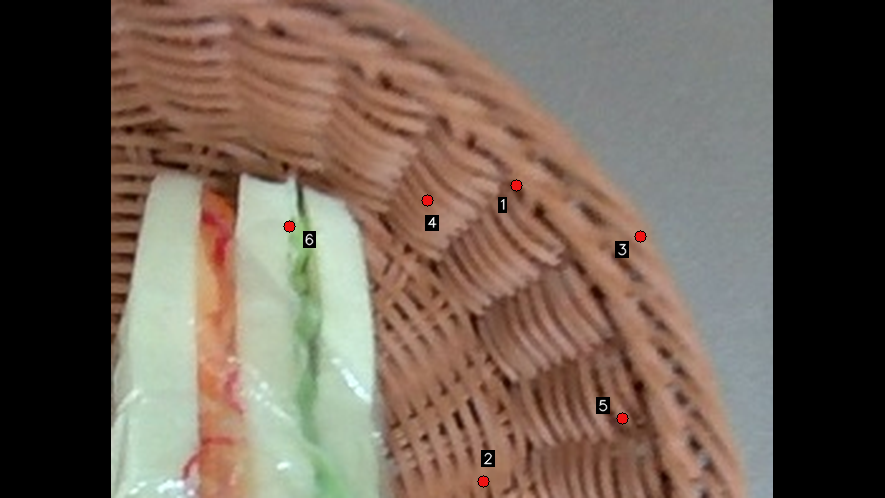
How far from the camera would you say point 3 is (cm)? around 20.6 centimetres
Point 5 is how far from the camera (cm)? around 21.6 centimetres
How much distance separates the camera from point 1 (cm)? around 20.6 centimetres
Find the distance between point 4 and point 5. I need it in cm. around 6.5 centimetres
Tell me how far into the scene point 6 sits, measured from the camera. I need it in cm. around 21.7 centimetres
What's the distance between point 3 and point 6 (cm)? around 7.5 centimetres
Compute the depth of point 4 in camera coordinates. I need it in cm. around 22.5 centimetres
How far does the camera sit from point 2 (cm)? around 24.6 centimetres
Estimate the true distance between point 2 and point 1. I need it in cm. around 8.2 centimetres
